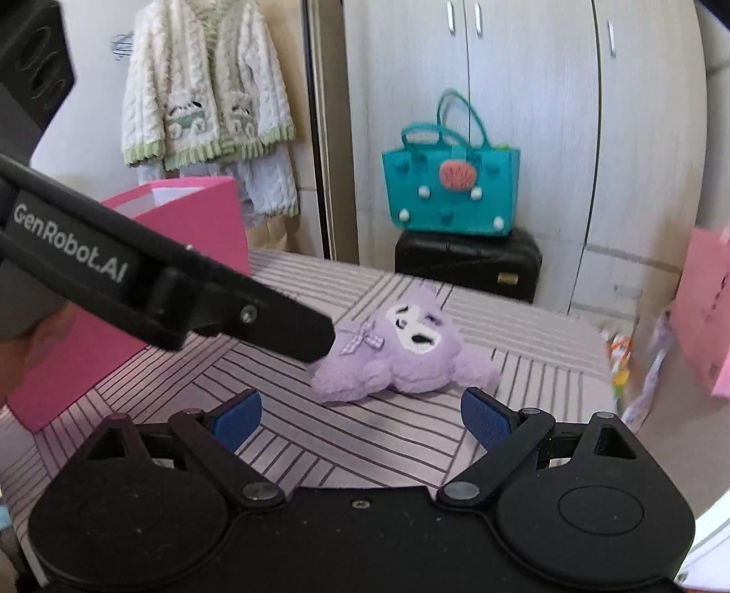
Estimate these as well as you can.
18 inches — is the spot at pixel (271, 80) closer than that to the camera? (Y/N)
N
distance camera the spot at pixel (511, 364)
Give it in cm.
Somewhere near 23.0 centimetres.
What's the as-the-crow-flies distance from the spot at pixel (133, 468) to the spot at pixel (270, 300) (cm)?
~6.1 centimetres
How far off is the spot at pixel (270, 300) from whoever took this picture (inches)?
About 3.9 inches from the camera.
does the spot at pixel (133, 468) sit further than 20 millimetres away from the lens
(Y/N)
Y
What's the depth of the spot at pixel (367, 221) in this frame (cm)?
Its depth is about 104.2 centimetres.
